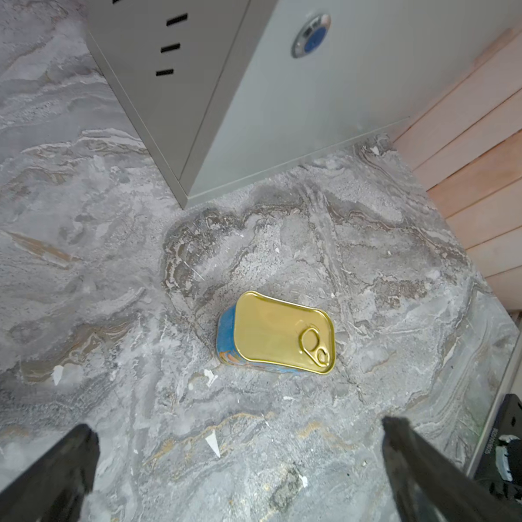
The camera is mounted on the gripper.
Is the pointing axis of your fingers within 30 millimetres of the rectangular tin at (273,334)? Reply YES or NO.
NO

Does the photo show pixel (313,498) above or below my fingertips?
below

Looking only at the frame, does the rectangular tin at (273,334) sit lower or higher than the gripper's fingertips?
higher

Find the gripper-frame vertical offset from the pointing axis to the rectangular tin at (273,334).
69 millimetres down

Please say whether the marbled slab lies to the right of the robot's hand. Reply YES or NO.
NO

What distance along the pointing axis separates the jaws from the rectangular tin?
136 millimetres

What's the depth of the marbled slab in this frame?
231 millimetres

